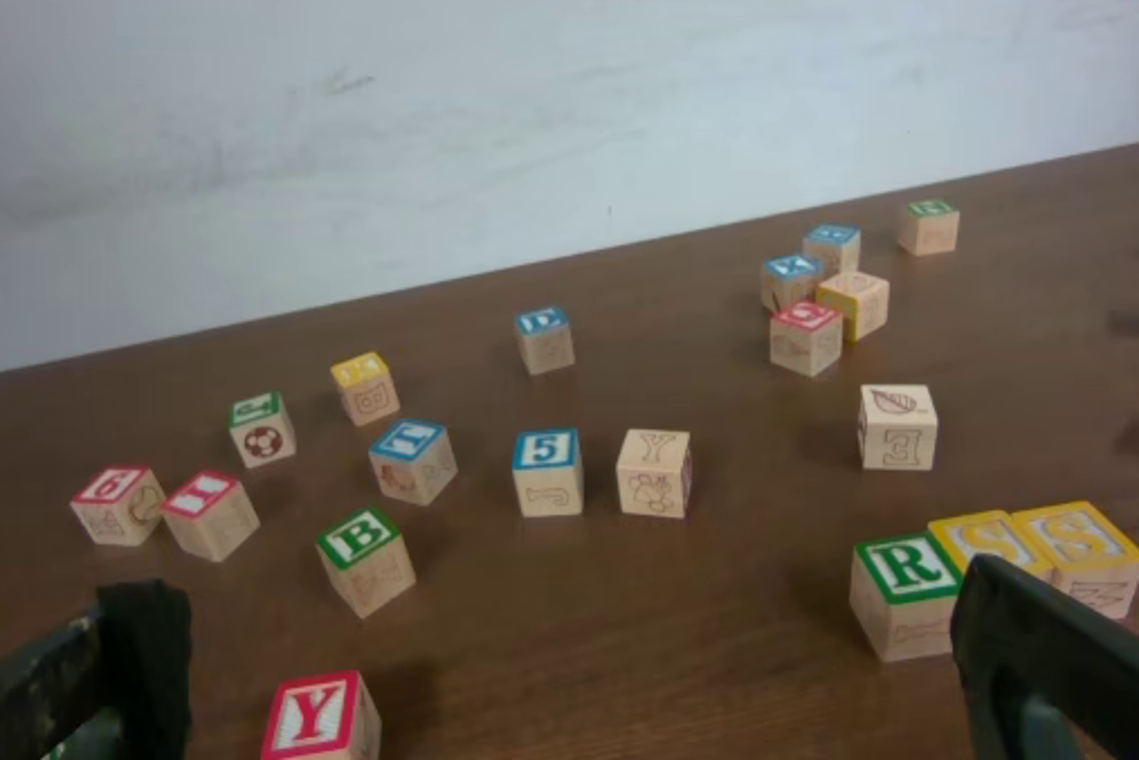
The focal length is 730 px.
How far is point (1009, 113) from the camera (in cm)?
62.5
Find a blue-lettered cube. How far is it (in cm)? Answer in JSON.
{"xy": [409, 455], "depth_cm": 36.6}
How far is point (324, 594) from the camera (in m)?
0.334
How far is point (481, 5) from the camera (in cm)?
52.5
